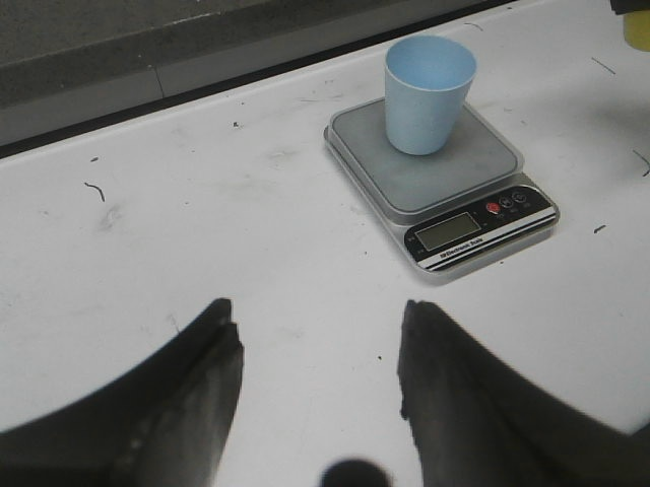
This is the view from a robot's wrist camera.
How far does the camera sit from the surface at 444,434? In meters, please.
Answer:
0.094m, roughly.
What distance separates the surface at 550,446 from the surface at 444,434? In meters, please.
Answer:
0.031m or so.
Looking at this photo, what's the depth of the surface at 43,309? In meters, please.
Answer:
That's 0.402m.
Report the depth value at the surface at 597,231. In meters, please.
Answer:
I'd say 0.450m.
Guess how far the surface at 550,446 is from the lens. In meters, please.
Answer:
The camera is 0.066m from the surface at 550,446.
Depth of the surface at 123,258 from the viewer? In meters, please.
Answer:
Estimated at 0.433m.
